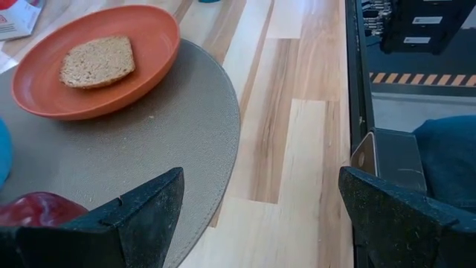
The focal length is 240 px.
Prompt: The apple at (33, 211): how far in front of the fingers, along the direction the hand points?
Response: 1.2 centimeters

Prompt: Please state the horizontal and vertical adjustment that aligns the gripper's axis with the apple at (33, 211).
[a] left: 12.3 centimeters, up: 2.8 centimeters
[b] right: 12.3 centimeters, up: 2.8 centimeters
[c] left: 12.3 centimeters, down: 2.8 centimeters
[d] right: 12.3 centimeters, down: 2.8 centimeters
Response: c

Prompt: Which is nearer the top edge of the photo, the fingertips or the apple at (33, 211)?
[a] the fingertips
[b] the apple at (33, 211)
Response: a

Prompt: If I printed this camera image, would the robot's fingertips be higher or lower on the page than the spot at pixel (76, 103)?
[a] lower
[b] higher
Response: a

